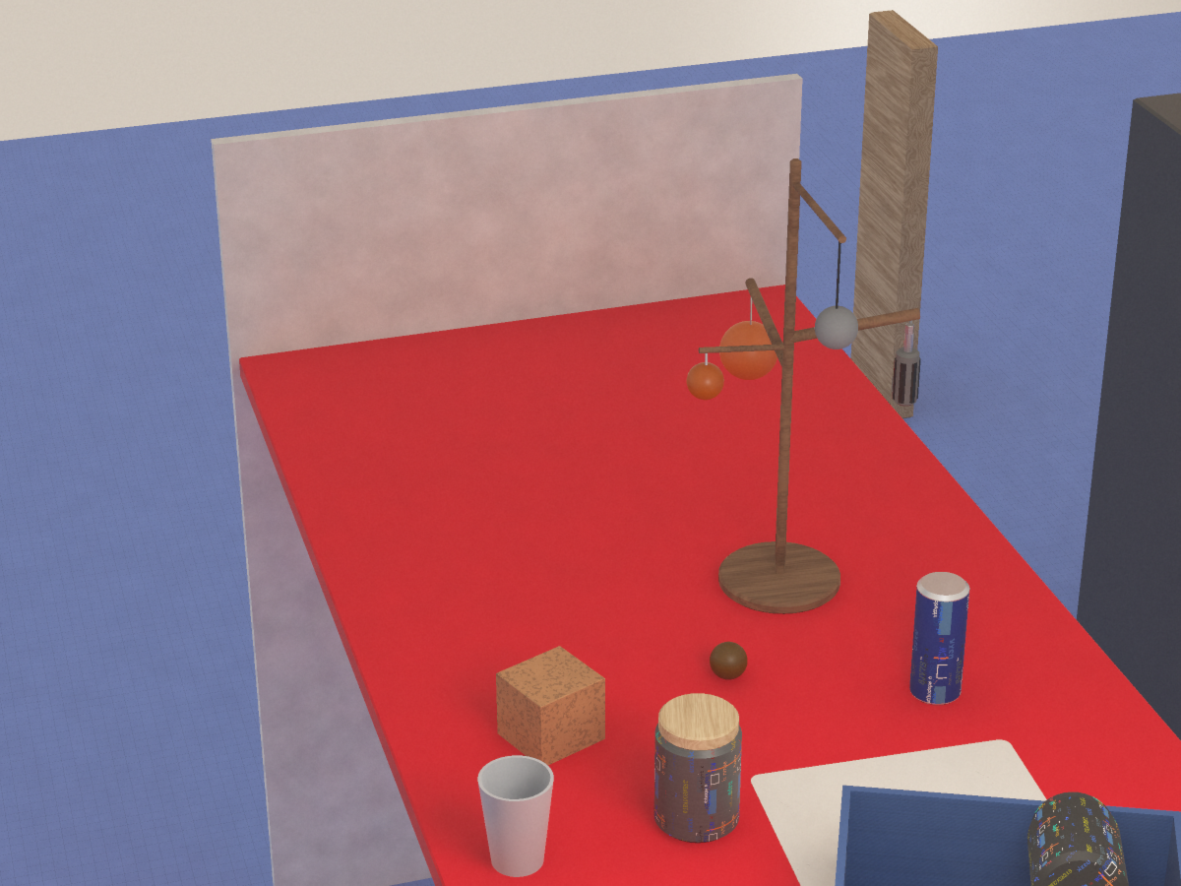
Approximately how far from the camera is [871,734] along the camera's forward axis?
2.504 m

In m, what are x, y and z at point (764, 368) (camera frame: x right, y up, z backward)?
(0.194, 0.083, -2.771)

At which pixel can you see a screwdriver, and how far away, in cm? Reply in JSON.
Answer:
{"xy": [906, 370], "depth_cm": 264.0}

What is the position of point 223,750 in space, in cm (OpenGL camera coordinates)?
(-59.7, -50.1, -403.0)

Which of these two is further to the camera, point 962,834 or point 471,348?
point 471,348

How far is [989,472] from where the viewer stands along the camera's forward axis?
189.87 inches

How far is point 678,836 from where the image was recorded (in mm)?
2347

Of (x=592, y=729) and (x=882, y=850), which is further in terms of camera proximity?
(x=592, y=729)

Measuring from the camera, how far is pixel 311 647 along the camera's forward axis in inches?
137.33

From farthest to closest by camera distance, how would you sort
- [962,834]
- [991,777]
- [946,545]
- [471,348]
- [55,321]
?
[55,321], [471,348], [946,545], [991,777], [962,834]

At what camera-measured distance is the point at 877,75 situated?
4.803 meters

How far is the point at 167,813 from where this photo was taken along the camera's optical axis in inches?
152.94

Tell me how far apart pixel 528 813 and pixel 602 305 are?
1223mm

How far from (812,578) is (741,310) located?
2.321 ft

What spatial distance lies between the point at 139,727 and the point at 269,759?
603mm

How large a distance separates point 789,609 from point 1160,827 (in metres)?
0.597

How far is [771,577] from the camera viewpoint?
274.1 centimetres

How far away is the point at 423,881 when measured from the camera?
3737mm

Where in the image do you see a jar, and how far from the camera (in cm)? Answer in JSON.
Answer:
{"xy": [1075, 844], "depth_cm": 206.5}
